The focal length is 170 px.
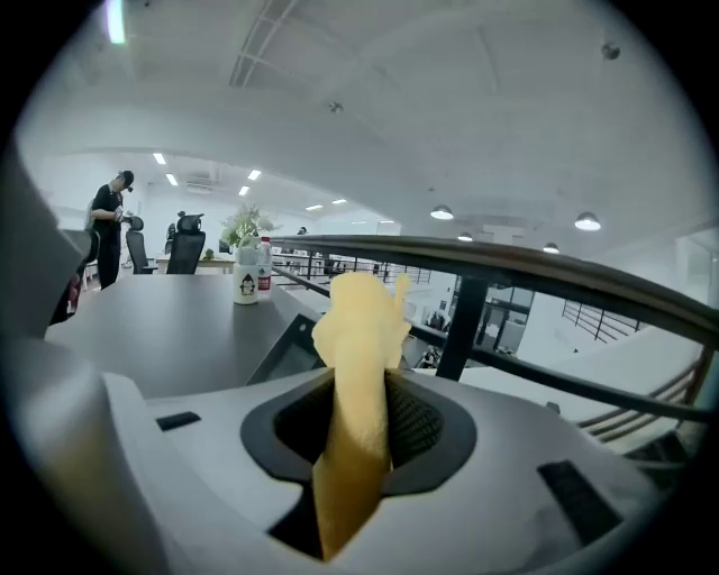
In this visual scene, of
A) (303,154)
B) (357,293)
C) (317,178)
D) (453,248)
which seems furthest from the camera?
(317,178)

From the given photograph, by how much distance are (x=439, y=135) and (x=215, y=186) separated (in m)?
7.365

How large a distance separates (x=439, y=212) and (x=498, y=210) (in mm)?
2555

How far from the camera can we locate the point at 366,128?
2.527 metres

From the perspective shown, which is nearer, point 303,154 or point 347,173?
point 303,154

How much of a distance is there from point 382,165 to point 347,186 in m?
0.967

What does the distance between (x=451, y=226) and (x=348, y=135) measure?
14.269ft

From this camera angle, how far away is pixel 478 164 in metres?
2.703

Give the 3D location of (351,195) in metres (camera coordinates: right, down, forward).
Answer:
(-0.231, -1.875, 3.375)

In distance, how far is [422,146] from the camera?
2.708 meters

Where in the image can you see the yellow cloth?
(357, 372)

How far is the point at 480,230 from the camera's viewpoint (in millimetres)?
4724

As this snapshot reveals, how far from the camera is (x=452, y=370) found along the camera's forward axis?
34.1 cm

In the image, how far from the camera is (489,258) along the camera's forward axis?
0.280m

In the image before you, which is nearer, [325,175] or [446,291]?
[325,175]

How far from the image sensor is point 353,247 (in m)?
0.538

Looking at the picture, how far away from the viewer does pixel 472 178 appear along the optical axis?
3.161 meters

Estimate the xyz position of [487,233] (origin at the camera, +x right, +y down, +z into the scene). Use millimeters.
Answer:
(4003, -1618, 4576)
